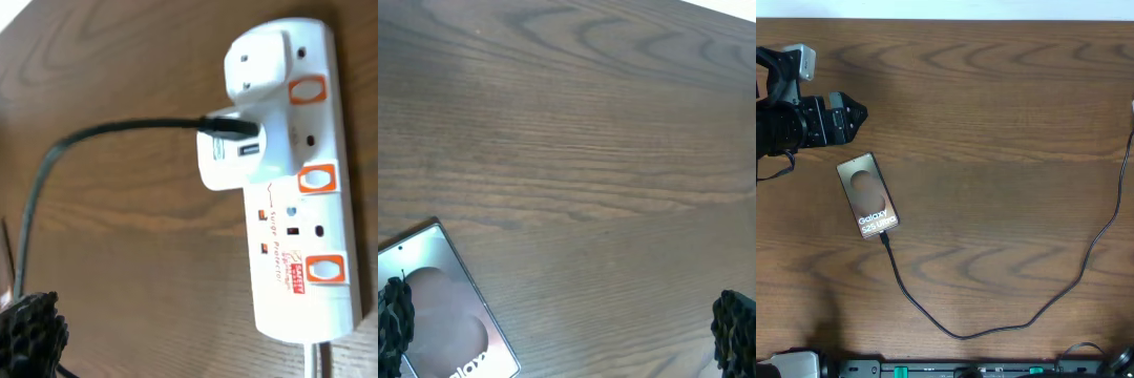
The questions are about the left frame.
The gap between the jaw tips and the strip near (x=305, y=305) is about 13 centimetres.
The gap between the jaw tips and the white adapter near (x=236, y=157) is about 12 centimetres.
